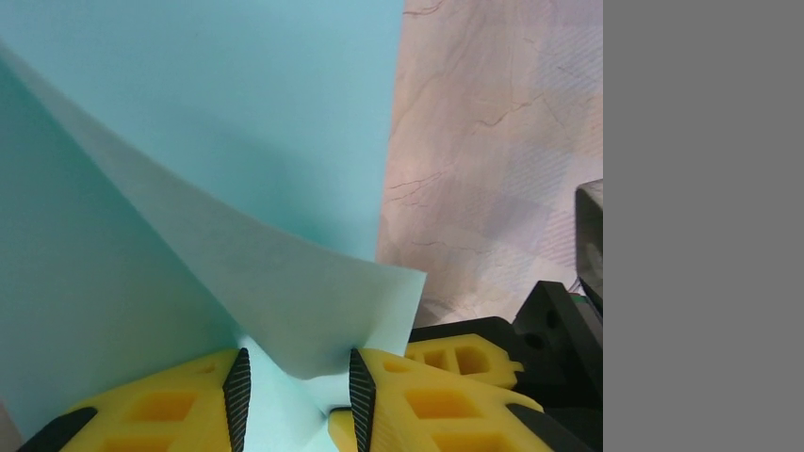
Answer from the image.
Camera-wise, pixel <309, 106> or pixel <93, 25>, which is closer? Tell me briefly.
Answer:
Pixel <93, 25>, by the look of it.
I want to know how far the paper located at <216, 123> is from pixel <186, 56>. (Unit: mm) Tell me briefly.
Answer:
roughly 12 mm
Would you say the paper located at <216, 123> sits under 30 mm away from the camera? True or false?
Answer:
False.
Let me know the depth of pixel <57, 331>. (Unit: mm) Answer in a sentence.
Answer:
Its depth is about 61 mm.
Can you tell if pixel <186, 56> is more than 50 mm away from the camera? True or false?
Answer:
True.
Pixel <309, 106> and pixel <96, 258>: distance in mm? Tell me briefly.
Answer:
Looks like 53 mm.
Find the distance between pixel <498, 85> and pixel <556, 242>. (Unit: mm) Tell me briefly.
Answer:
Looks like 253 mm.
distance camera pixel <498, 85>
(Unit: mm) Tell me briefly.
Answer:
142 mm from the camera.
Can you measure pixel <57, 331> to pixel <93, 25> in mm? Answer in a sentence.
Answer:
That's roughly 48 mm.
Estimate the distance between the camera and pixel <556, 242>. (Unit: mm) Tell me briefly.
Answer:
Around 330 mm.
